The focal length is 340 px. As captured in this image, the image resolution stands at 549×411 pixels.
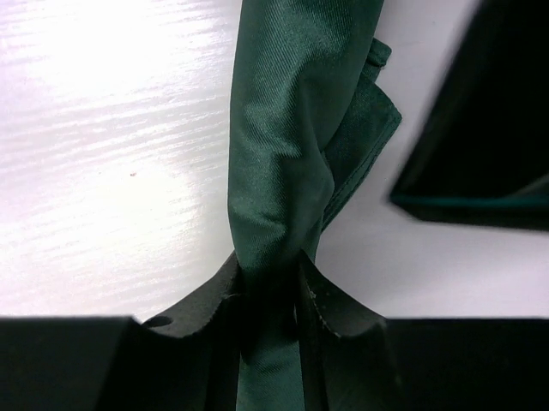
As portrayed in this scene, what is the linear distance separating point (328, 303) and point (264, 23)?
3.33 inches

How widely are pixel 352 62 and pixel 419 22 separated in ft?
0.167

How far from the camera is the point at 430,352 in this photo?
0.032m

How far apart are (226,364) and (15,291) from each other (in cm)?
11.9

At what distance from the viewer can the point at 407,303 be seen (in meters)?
0.172

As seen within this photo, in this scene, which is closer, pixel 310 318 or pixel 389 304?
pixel 310 318

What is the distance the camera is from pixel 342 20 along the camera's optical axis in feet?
0.331

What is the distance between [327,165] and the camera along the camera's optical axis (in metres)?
0.132

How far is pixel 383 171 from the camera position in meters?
0.151

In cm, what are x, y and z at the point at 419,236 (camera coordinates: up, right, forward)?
(-1.5, 7.1, 16.2)

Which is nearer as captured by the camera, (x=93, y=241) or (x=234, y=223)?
(x=234, y=223)

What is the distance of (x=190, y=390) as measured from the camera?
5.9cm

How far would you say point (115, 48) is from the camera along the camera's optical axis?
126 millimetres

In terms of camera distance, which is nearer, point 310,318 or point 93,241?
point 310,318

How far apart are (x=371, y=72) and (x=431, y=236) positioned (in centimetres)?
8.3

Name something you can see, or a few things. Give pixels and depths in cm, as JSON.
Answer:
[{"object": "cloth", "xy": [279, 145], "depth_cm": 10.7}]

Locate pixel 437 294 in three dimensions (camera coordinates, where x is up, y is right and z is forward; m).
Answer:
(-0.045, 0.085, 0.172)

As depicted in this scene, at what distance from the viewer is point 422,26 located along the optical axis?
13.6cm
